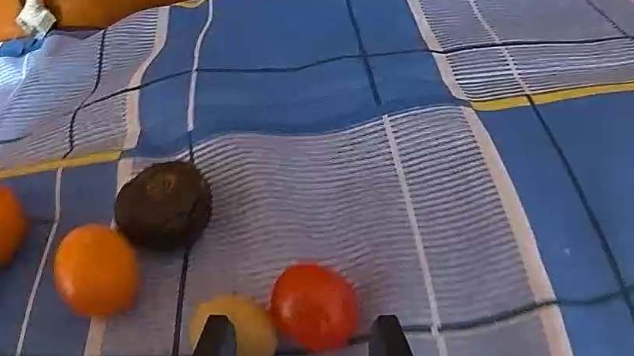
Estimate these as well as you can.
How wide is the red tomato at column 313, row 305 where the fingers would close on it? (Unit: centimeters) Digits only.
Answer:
2.9
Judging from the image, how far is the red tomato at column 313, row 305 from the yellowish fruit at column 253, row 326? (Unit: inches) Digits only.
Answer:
0.8
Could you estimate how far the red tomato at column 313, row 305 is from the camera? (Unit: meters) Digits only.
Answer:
0.144
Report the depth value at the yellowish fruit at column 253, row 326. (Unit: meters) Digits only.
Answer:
0.144
